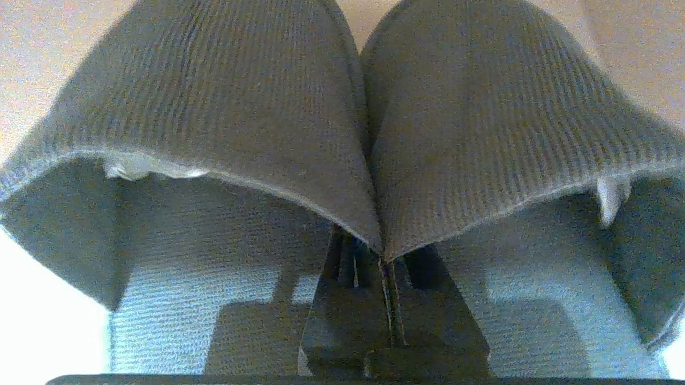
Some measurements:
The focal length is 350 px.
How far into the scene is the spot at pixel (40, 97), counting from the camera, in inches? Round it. 7 inches
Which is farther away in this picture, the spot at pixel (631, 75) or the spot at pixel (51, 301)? the spot at pixel (631, 75)
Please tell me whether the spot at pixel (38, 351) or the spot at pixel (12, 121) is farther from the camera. the spot at pixel (12, 121)
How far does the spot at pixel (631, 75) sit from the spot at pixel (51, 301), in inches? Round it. 14 inches
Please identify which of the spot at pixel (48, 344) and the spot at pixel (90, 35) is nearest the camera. the spot at pixel (48, 344)
